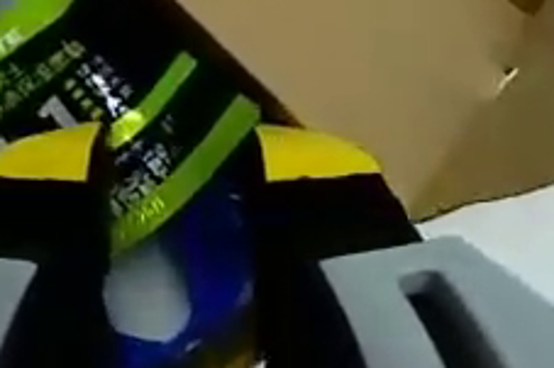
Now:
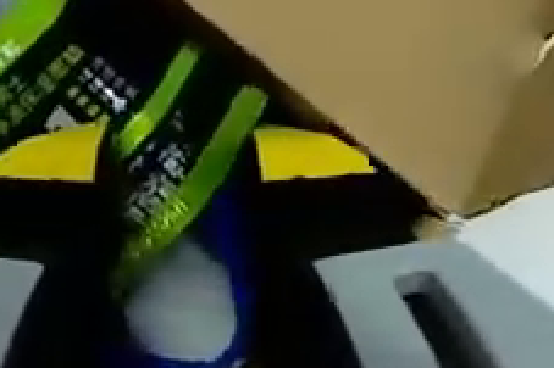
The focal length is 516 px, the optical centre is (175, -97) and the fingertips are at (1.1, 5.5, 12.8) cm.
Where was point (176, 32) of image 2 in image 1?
[175, 37]
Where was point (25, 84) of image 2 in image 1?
[24, 71]
